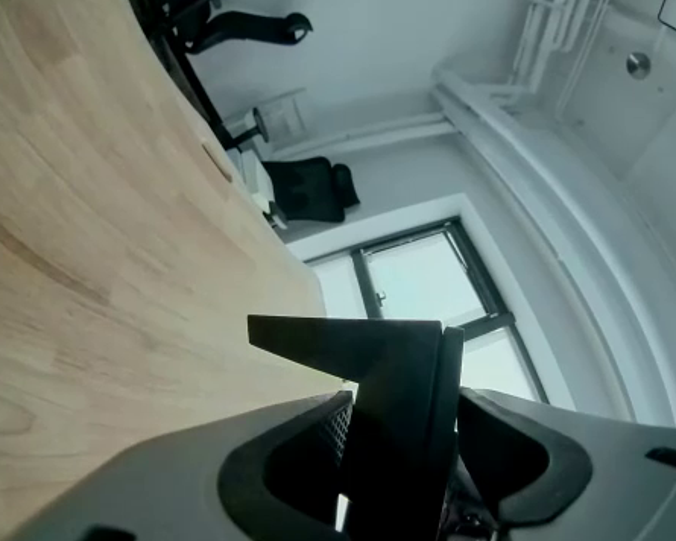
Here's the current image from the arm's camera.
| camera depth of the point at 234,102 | 1.8 m |
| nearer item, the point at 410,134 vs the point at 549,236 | The point at 549,236 |
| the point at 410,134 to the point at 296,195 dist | 1.1 m |
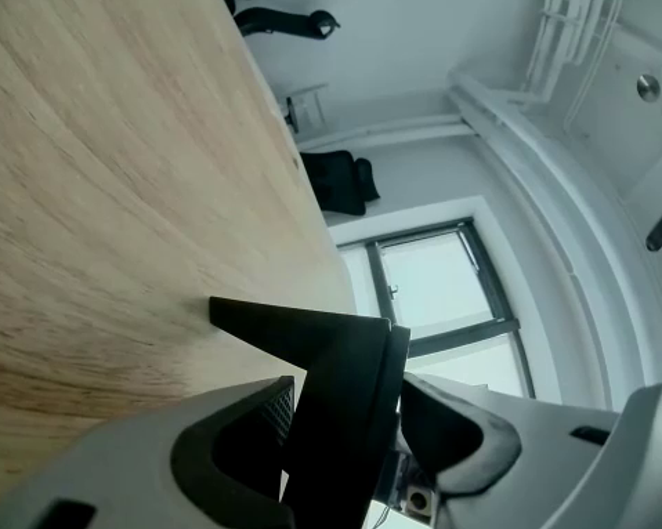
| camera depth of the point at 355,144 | 1.7 m |
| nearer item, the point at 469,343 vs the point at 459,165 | The point at 469,343 |
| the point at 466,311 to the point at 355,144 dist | 1.6 m |
